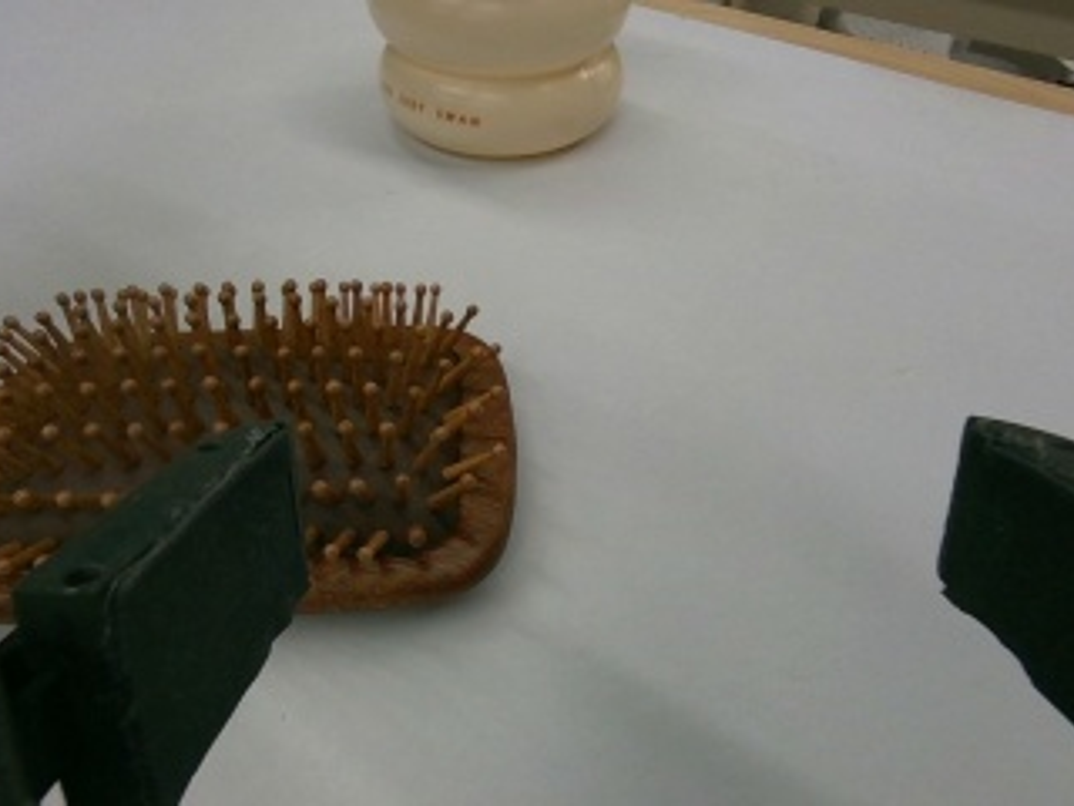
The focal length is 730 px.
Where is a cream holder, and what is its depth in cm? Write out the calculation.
Pixel: (505, 75)
Opposite edges: (384, 78), (619, 78)
Apparent size = 619 - 384 = 235 px
Actual size: about 9.5 cm
Distance = focal length * actual size / apparent size = 730 * 9.5 / 235 = 29.5 cm
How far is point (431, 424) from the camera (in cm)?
17.9
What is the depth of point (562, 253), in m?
0.254
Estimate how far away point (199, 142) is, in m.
0.302
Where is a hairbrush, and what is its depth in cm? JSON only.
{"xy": [142, 371], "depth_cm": 18.1}
